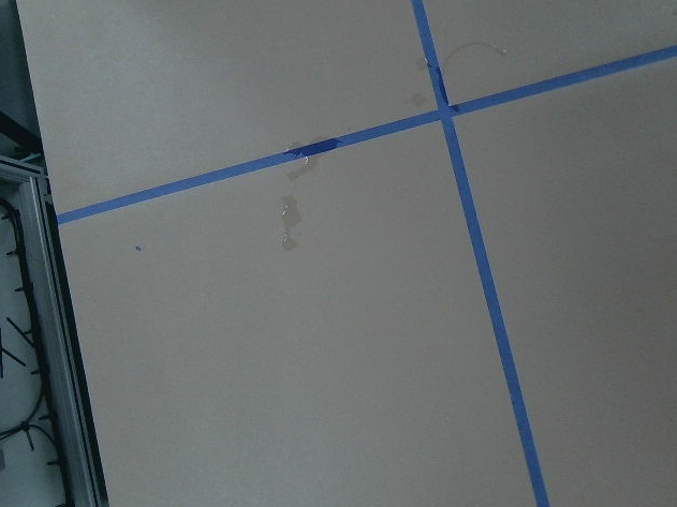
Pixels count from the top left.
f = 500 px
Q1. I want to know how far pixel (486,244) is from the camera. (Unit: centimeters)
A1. 43.8 centimeters

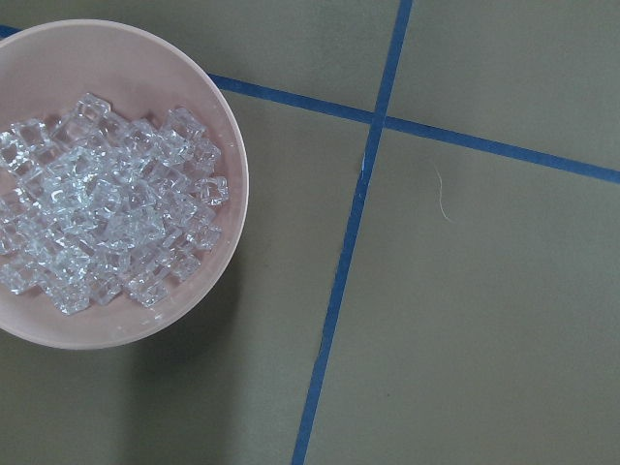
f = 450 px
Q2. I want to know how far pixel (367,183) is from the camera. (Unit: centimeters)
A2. 37.2 centimeters

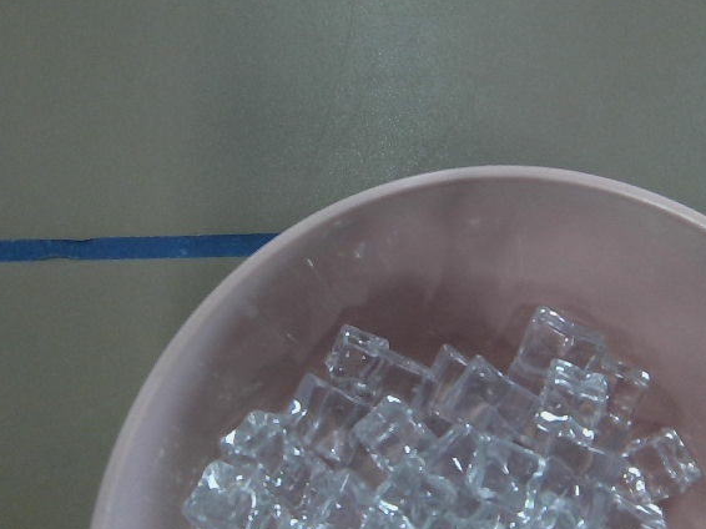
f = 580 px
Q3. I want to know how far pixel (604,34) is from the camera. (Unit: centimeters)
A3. 27.0 centimeters

